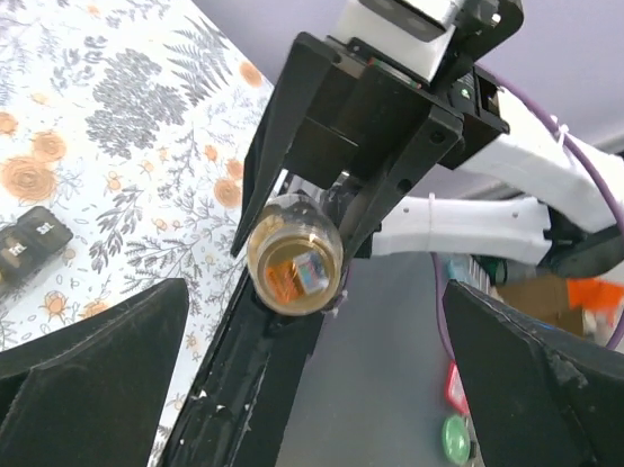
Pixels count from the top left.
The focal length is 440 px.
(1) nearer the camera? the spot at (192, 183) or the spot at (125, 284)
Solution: The spot at (125, 284)
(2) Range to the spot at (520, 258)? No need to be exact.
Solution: 0.50 meters
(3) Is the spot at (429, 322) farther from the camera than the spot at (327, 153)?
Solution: Yes
